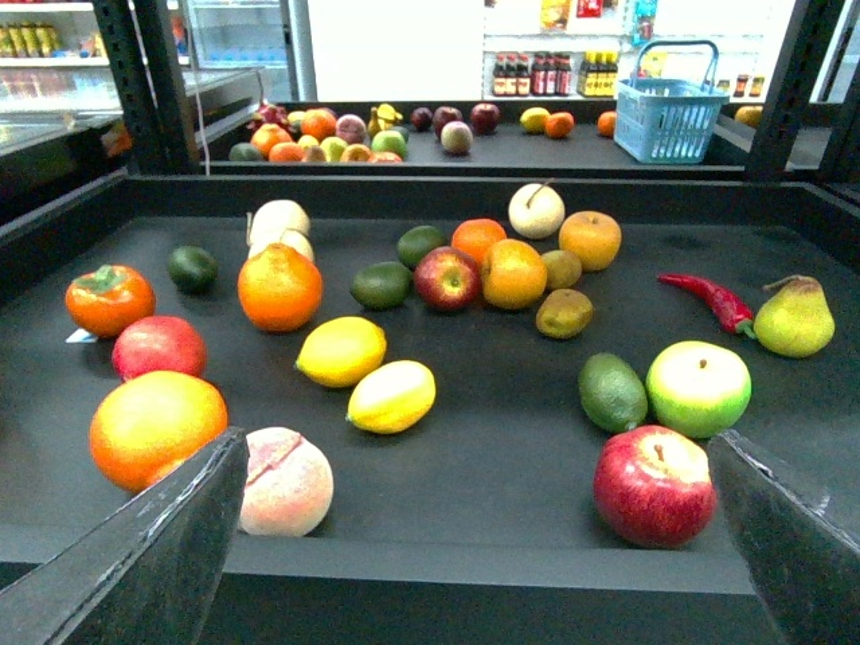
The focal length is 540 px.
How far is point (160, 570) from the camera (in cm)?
7.2
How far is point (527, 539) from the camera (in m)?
0.384
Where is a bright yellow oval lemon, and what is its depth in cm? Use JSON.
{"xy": [341, 351], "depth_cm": 52.5}
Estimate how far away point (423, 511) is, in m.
0.411
